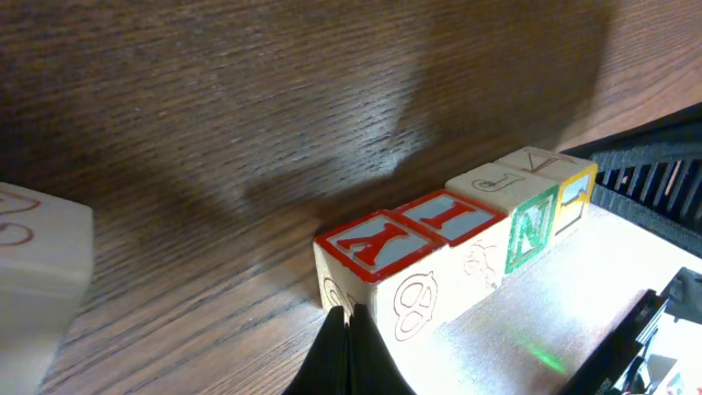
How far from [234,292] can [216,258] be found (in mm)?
13

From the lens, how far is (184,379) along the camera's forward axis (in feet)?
0.335

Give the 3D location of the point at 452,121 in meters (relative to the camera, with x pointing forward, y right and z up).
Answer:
(0.133, 0.037, 0.029)

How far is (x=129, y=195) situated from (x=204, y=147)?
1.9cm

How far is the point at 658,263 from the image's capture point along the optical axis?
1.427ft

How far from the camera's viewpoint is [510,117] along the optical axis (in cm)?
15.4

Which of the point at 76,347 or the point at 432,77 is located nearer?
the point at 76,347

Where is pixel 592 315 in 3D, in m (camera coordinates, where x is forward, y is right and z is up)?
(0.335, 0.228, -0.111)

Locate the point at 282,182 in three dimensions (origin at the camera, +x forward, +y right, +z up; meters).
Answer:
(0.100, -0.020, 0.004)

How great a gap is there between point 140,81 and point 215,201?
3.2 cm

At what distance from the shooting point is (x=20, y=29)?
0.061 m

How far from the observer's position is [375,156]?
0.383ft

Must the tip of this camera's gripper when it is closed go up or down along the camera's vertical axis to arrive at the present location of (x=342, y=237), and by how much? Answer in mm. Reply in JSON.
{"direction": "up", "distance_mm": 21}

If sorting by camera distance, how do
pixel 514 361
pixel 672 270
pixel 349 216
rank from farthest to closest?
pixel 672 270
pixel 514 361
pixel 349 216

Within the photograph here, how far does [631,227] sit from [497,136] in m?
0.255

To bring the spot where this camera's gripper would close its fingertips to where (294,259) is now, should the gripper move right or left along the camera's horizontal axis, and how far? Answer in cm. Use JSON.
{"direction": "left", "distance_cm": 1.7}

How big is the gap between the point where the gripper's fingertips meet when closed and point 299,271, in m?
0.027

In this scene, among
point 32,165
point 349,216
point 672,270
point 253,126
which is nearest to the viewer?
point 32,165

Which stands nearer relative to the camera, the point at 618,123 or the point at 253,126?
the point at 253,126

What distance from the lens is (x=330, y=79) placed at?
0.099 metres

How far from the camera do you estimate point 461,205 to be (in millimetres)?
125

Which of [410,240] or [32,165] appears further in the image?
[410,240]

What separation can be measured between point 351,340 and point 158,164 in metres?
0.059

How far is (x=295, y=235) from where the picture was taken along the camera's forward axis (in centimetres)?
10.8

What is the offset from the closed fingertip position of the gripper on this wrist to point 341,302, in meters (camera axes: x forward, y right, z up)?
(0.013, -0.003, 0.002)

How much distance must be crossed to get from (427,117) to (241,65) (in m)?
0.066

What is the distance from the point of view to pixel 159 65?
0.245 ft
